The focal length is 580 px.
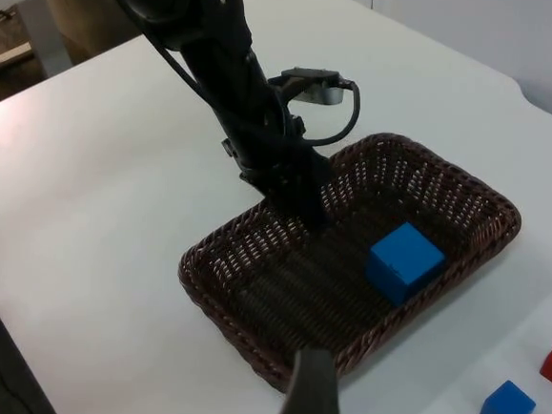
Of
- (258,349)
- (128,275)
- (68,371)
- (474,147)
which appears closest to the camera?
(258,349)

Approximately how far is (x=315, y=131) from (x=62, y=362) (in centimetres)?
41.8

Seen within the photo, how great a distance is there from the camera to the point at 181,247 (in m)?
0.650

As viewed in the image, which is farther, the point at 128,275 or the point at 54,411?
the point at 128,275

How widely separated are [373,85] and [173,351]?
0.481 meters

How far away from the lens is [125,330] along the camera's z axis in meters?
0.574

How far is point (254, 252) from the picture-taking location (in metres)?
0.594

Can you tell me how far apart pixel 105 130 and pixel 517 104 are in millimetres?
554

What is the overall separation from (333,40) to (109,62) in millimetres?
354

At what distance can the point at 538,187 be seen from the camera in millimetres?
677

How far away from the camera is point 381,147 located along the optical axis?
25.65 inches

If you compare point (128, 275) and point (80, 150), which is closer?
point (128, 275)

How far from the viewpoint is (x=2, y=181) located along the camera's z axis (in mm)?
749

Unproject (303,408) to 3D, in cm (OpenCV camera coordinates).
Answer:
(0.4, 3.2, 9.0)

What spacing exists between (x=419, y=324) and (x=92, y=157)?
470mm

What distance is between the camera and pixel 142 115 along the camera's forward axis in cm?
83.0

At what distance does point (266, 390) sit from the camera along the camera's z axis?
51.9cm

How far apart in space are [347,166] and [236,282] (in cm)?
17.6

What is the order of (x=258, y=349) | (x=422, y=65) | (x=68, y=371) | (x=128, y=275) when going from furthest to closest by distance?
(x=422, y=65), (x=128, y=275), (x=68, y=371), (x=258, y=349)

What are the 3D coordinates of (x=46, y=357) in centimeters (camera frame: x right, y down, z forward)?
(-22.1, 14.5, 55.6)

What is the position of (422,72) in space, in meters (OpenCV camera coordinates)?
(0.209, -0.192, 0.844)

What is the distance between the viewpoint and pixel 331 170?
0.569 m
